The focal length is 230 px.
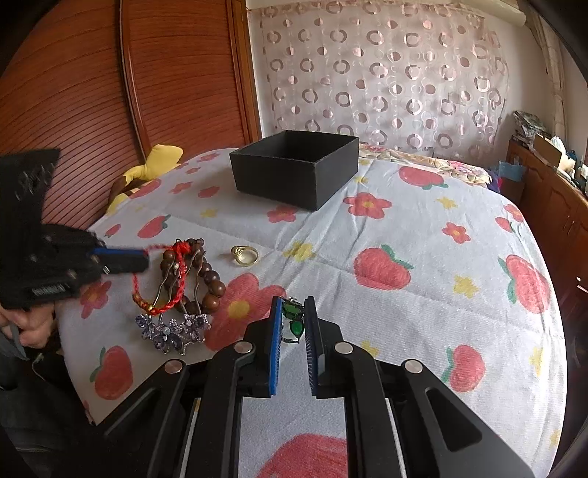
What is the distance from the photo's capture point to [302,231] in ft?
0.721

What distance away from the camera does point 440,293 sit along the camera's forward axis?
0.485 ft

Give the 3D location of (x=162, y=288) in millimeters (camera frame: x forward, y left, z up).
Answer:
(179, 118, -36)

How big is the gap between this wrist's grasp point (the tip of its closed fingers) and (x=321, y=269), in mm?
60

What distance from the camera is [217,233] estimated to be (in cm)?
23.3

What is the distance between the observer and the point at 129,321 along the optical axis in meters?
0.152

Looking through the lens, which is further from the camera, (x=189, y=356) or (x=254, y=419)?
(x=189, y=356)

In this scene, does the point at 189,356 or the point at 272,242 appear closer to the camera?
the point at 189,356

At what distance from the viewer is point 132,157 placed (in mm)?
720

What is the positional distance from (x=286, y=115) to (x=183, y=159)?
1.485 meters

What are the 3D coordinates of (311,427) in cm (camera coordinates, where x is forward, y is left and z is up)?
(9.3, -1.0, -9.7)

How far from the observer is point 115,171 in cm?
66.7

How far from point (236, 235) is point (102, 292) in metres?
0.169

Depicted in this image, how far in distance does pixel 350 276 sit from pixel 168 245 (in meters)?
0.193

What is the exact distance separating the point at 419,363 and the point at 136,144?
3.511ft

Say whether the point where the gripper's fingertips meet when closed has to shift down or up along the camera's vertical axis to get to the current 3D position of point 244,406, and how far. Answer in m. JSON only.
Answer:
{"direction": "down", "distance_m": 0.054}

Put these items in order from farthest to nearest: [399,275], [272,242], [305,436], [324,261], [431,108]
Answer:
[431,108]
[272,242]
[324,261]
[399,275]
[305,436]

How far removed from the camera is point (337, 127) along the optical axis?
190.0cm

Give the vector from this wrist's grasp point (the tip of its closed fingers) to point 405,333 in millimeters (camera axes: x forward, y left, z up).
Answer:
(0, -74, -20)

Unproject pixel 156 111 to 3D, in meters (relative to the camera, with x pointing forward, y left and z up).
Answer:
(0.711, 0.587, 0.584)

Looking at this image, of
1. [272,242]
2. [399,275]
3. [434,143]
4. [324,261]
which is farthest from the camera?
[434,143]

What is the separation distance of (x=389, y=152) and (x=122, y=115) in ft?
4.514

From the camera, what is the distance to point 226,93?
3.407ft

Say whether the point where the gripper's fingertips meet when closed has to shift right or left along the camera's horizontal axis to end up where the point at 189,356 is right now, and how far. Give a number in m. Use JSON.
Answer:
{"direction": "left", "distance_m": 0.072}

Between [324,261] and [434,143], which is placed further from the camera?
[434,143]

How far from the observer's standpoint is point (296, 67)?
1630 mm

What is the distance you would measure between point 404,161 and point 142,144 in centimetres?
127.0
